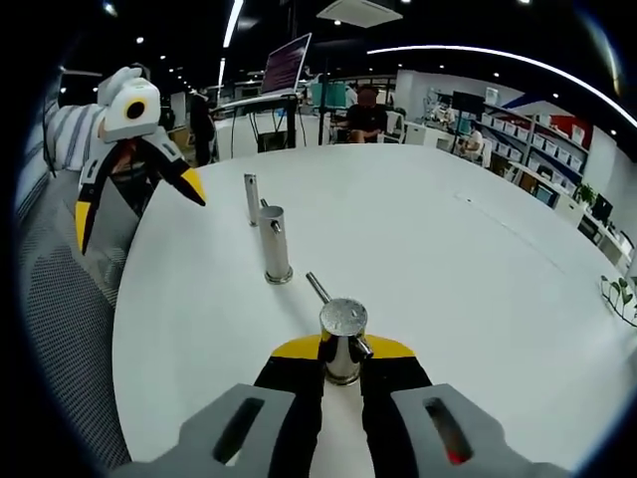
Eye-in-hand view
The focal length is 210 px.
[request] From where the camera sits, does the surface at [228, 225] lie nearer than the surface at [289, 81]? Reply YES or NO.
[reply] YES
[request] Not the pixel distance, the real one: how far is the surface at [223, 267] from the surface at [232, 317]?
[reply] The distance from the surface at [223, 267] to the surface at [232, 317] is 61 millimetres.
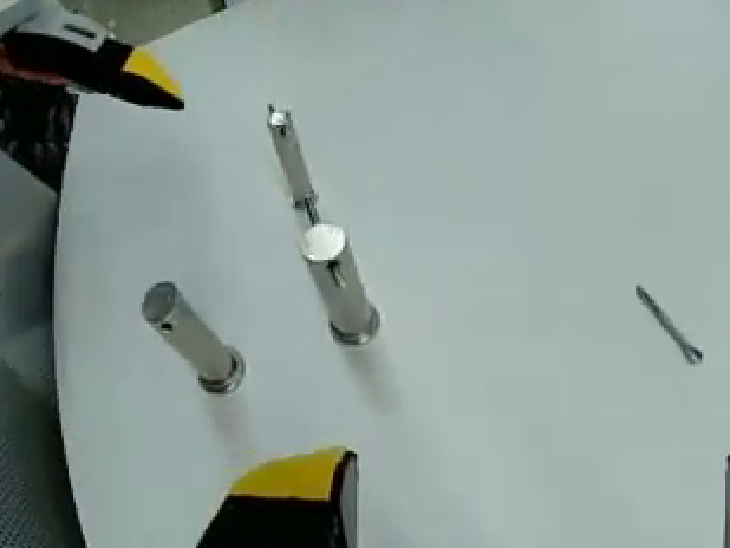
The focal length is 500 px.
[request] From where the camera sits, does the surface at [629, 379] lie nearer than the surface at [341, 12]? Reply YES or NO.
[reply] YES
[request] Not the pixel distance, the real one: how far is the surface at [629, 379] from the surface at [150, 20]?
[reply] The distance from the surface at [629, 379] to the surface at [150, 20] is 3164 millimetres.
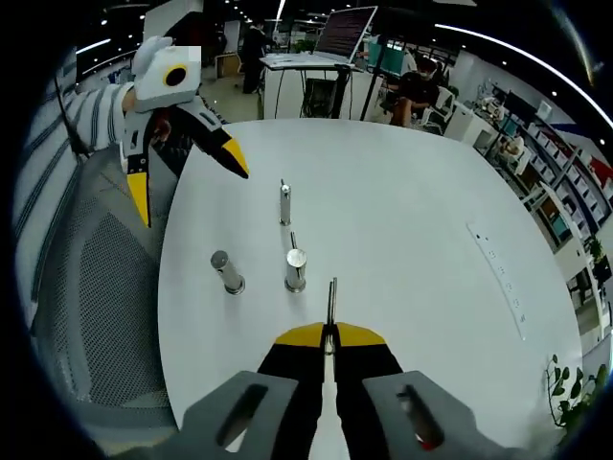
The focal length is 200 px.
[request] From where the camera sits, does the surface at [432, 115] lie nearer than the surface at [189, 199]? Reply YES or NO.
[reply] NO
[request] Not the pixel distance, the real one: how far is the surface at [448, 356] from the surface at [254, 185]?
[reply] The distance from the surface at [448, 356] to the surface at [254, 185] is 405 millimetres.
